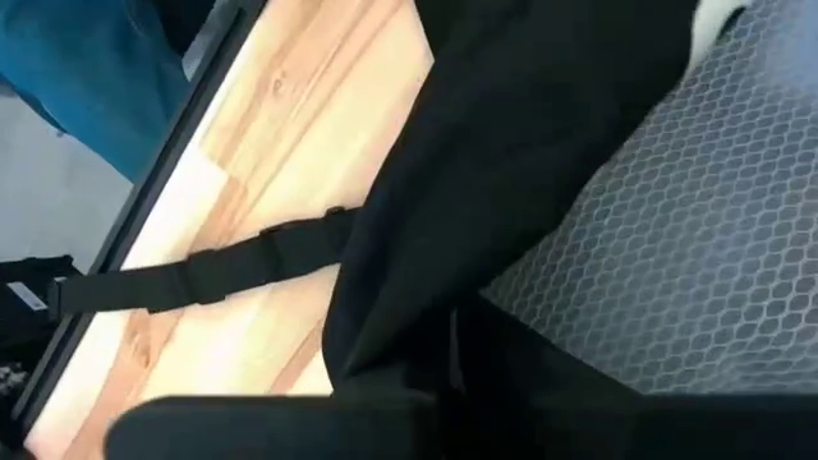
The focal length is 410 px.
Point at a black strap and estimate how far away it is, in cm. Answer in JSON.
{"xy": [299, 247], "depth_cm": 23.3}
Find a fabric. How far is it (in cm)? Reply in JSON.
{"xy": [90, 61], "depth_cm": 48.7}
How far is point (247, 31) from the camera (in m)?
0.24
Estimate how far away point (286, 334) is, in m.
0.24
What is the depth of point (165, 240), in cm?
26.1
